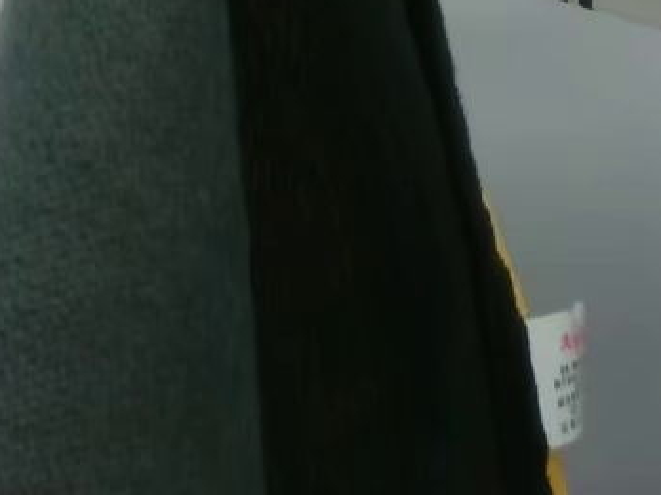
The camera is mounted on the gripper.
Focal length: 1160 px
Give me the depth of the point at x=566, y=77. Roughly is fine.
It's about 1046 mm away.
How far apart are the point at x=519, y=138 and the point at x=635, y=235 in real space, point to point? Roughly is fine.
My estimate is 141 mm.
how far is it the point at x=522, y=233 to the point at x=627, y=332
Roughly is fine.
Straight line: 136 mm.
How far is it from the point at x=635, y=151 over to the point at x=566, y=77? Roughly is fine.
Somewhere around 93 mm.
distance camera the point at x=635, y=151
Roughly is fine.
The point at x=635, y=151 sits about 1060 mm away.
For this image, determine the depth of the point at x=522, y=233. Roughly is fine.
Around 1066 mm.
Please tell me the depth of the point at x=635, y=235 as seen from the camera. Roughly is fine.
1072 mm or so.
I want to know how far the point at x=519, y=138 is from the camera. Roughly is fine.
The camera is 1051 mm from the point at x=519, y=138.
